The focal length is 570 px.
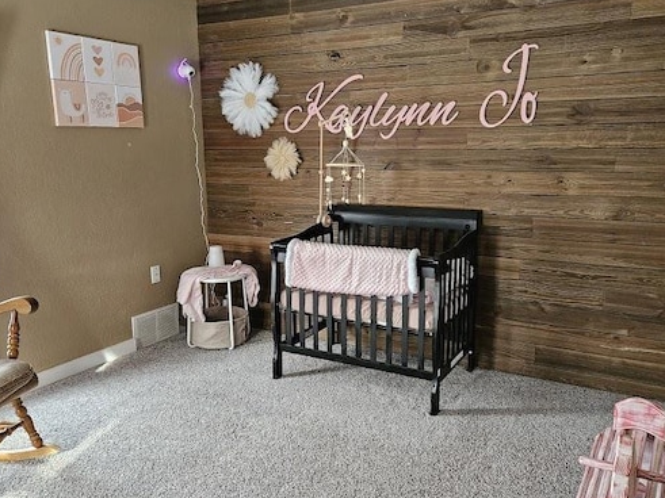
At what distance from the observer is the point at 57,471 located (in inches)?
89.1

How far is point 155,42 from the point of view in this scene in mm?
3493

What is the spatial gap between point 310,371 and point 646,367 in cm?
171

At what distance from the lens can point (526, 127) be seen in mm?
2865

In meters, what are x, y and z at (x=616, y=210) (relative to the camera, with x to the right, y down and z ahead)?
(1.37, -0.19, 2.71)

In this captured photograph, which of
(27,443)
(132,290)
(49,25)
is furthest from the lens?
(132,290)

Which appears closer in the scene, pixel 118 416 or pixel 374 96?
pixel 118 416

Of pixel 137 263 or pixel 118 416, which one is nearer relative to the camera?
pixel 118 416

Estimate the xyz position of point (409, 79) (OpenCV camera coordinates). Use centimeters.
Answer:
(43, -94, 313)

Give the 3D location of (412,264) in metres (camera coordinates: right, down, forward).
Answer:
(0.37, 0.07, 2.62)

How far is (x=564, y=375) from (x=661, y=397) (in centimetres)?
45

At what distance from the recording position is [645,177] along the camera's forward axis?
2631 mm

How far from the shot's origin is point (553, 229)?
2876 mm

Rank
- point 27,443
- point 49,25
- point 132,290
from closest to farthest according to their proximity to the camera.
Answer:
point 27,443 < point 49,25 < point 132,290

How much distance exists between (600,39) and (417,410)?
195 centimetres

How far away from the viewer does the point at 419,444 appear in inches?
94.5

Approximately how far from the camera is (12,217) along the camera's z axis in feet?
9.37

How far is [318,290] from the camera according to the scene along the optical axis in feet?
9.44

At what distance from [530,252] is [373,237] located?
2.92ft

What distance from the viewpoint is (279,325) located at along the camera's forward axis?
307 cm

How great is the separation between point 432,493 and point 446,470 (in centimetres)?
16

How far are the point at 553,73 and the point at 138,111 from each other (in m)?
2.32

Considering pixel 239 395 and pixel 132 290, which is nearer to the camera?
pixel 239 395
